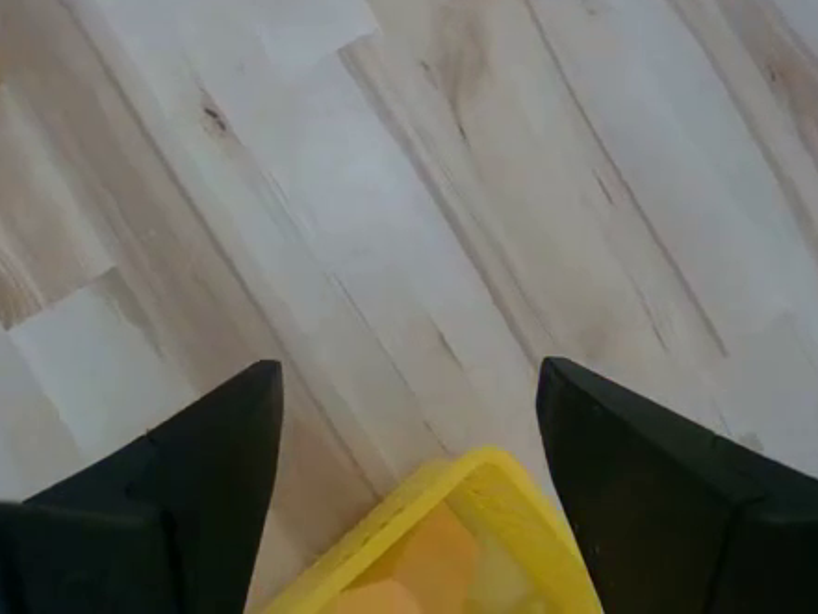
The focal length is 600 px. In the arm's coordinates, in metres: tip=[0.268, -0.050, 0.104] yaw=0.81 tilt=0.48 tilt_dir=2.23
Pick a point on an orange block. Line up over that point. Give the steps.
Orange block: pixel (429, 561)
Going straight down, the gripper lands at: (363, 370)
Error right in the image ≈ 0.022 m
Error up in the image ≈ -0.063 m
Image right, in the arm's axes = (cos(yaw), sin(yaw)) = (cos(0.81), sin(0.81)) = (0.689, 0.724)
Image up, in the arm's axes = (-sin(yaw), cos(yaw)) = (-0.724, 0.689)
Move = error right × image right + error up × image up = 0.022 × (0.689, 0.724) + (-0.063) × (-0.724, 0.689) = (0.061, -0.027) m
Goal = tip + move = (0.268, -0.050) + (0.061, -0.027) = (0.329, -0.077) m
Length of the move = √(0.061² + (-0.027)²) = 0.067 m
Already lined up (within 0.02 m)? 0.067 ≥ 0.02, so no
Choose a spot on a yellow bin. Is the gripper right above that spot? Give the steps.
Yellow bin: pixel (531, 540)
Going straight down, the gripper lands at: (363, 370)
Error right in the image ≈ 0.052 m
Error up in the image ≈ -0.054 m
Image right, in the arm's axes = (cos(yaw), sin(yaw)) = (cos(0.81), sin(0.81)) = (0.689, 0.724)
Image up, in the arm's axes = (-sin(yaw), cos(yaw)) = (-0.724, 0.689)
Move = error right × image right + error up × image up = 0.052 × (0.689, 0.724) + (-0.054) × (-0.724, 0.689) = (0.075, 0.000) m
Goal = tip + move = (0.268, -0.050) + (0.075, 0.000) = (0.343, -0.050) m
Length of the move = √(0.075² + 0.000²) = 0.075 m
Lined up (within 0.02 m)? 0.075 ≥ 0.02, so no
